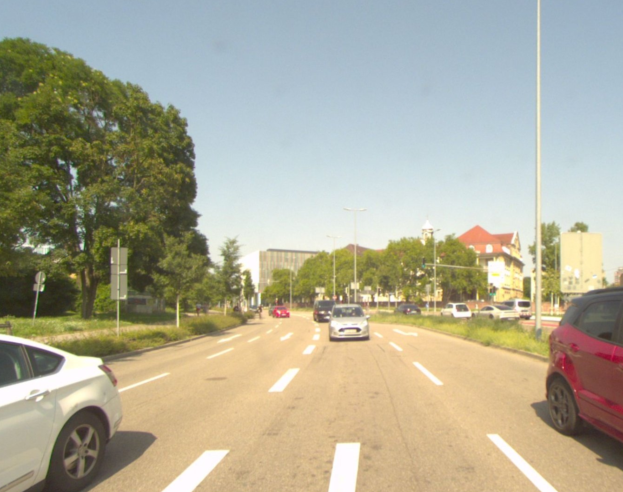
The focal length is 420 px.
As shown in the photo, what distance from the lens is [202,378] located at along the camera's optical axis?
1025cm

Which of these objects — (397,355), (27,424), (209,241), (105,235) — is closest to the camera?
(27,424)

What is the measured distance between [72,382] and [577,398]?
4845 mm

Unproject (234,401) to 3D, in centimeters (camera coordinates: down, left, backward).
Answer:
(280, 136, -749)

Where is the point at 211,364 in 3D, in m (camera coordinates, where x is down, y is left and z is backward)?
(3.50, 2.84, -12.38)

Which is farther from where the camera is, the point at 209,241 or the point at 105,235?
the point at 209,241

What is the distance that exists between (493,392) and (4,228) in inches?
426

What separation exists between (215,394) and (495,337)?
9.30 meters

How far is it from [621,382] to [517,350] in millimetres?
8770

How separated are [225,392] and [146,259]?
28.0 metres

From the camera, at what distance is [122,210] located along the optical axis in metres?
30.5

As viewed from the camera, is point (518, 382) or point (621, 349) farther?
point (518, 382)

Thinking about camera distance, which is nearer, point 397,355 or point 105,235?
point 397,355

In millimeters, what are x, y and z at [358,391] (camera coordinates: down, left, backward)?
(2738, -896, -7575)

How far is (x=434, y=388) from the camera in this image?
7.49 metres

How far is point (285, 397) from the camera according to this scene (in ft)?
24.4

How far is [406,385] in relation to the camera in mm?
7980

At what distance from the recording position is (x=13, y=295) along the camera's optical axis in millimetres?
37224

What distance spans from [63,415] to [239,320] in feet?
101

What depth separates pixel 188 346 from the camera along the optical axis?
18.8 m

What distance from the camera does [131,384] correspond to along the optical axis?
9.68 meters

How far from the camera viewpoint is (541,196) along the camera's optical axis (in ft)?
43.2

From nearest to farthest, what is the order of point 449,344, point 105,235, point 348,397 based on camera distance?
point 348,397 < point 449,344 < point 105,235
